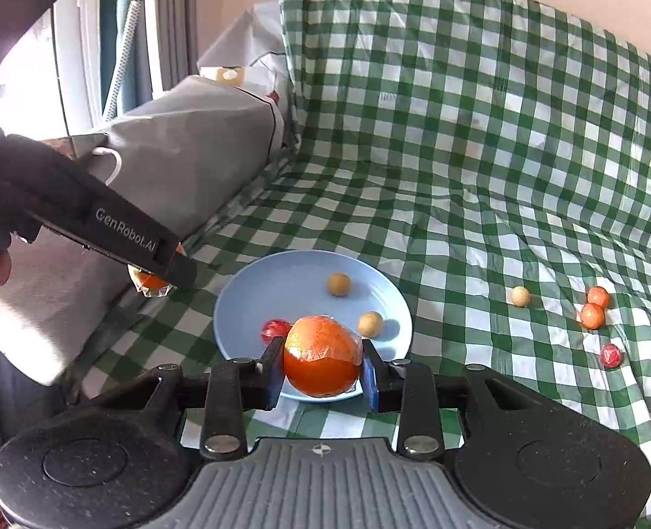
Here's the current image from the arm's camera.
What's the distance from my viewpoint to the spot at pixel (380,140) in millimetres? 614 mm
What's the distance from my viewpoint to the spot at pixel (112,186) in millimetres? 295 mm
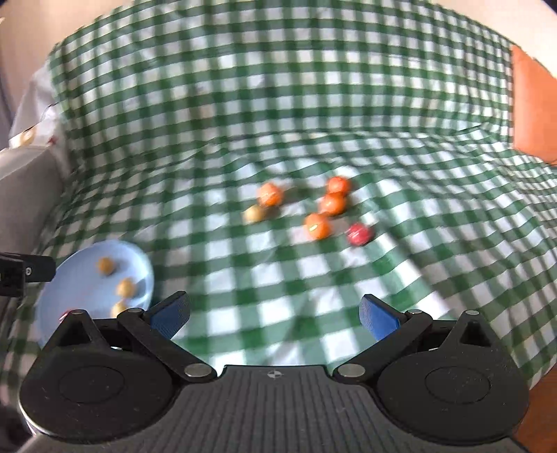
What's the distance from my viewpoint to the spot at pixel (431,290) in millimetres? 267 mm
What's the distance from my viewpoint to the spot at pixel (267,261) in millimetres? 344 mm
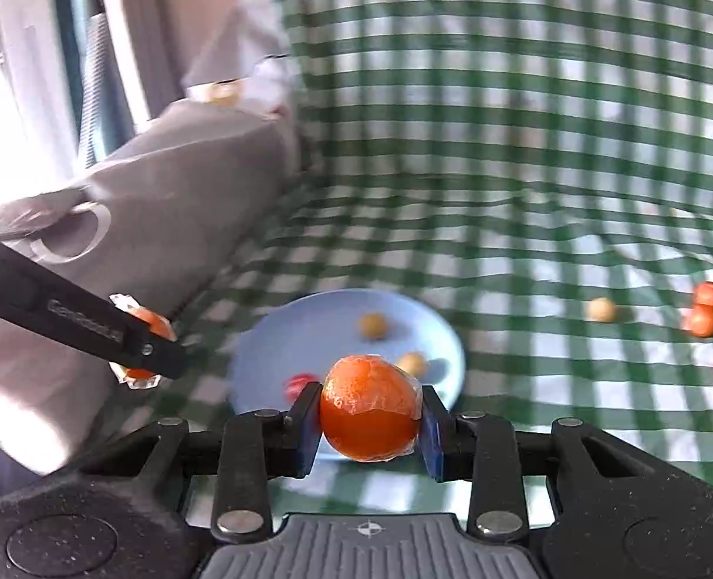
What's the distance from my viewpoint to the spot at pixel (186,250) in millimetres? 454 mm
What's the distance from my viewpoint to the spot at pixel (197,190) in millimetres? 475 mm
